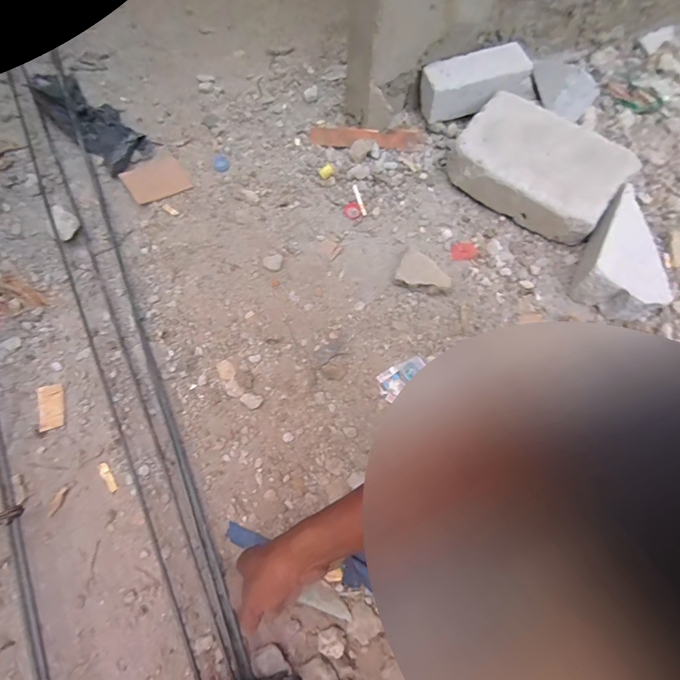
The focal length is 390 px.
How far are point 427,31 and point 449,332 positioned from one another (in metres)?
0.512

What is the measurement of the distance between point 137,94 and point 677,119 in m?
1.138

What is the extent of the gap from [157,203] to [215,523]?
0.569 meters

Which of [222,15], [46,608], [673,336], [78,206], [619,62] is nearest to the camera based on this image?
[46,608]

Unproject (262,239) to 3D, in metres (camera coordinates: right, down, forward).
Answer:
(-0.142, -0.183, 0.716)

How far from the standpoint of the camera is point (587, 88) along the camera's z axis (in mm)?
732

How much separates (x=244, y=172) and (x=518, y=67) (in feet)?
1.831

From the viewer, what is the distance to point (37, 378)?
58.9cm

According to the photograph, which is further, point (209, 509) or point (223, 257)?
point (223, 257)

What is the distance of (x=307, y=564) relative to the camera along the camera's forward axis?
0.376m

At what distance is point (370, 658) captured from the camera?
47.4cm

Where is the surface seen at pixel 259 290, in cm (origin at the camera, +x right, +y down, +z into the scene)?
(-13.9, -8.6, 67.5)

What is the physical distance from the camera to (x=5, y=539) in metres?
0.498

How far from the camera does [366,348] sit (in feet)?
2.086

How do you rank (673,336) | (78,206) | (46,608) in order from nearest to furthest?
(46,608), (673,336), (78,206)

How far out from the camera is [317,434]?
1.902ft

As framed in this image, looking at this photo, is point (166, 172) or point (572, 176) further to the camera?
point (166, 172)

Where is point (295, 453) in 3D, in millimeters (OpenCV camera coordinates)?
(-65, 166, 571)

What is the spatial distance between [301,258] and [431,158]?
1.071ft

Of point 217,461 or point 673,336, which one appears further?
point 673,336

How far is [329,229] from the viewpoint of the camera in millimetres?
720

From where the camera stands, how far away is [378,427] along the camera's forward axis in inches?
23.12

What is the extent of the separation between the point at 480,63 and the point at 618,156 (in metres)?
0.301
